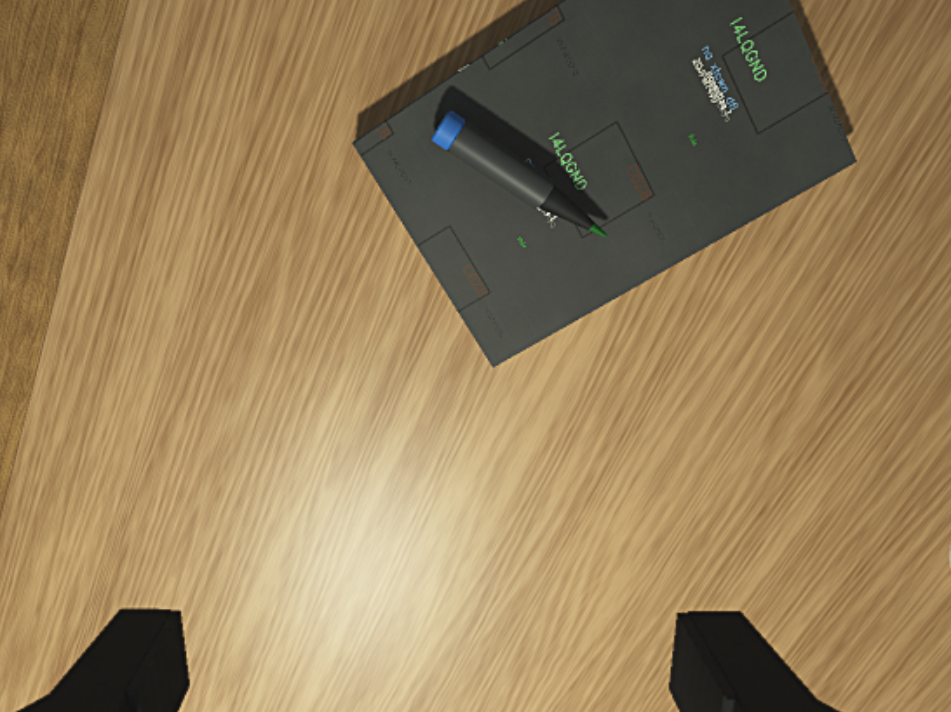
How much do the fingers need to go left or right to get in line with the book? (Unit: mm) right 109 mm
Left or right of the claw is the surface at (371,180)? left
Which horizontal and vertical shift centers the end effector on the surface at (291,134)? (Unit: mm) left 78 mm; up 98 mm
